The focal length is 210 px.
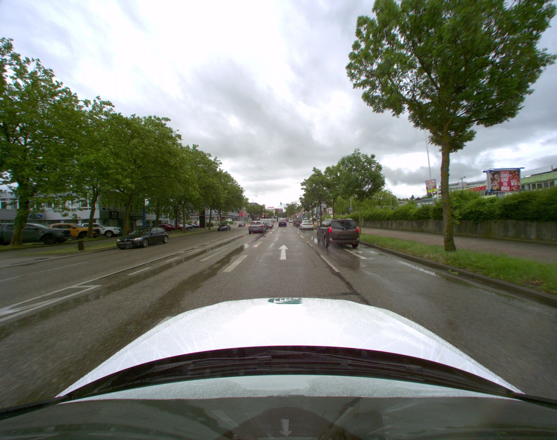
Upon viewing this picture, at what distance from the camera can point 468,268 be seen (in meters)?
5.69

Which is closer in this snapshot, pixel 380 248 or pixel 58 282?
pixel 58 282

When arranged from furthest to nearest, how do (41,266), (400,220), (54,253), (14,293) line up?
1. (400,220)
2. (54,253)
3. (41,266)
4. (14,293)

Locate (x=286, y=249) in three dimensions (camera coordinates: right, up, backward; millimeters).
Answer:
(192, -1588, -10804)

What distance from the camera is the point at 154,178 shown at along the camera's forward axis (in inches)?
840

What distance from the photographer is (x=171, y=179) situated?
19.6m

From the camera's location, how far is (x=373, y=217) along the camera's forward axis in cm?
2701

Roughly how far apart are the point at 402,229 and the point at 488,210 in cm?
880

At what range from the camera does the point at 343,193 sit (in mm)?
17474

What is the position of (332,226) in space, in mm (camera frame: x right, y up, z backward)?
(2644, -423, -10980)

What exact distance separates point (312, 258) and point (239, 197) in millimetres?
35552

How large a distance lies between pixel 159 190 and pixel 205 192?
982 centimetres

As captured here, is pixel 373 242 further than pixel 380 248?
Yes

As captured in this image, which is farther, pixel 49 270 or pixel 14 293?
pixel 49 270

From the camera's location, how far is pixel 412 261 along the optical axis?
7.38m

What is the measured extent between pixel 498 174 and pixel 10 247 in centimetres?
4869

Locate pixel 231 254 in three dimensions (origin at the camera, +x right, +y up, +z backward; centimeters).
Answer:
(-231, -162, -954)

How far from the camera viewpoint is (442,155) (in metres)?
7.10

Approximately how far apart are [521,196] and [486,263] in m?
7.88

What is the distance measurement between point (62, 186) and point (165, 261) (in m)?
12.5

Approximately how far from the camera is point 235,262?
7695mm

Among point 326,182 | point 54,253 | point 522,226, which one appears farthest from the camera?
point 326,182

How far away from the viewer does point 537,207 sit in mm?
9168
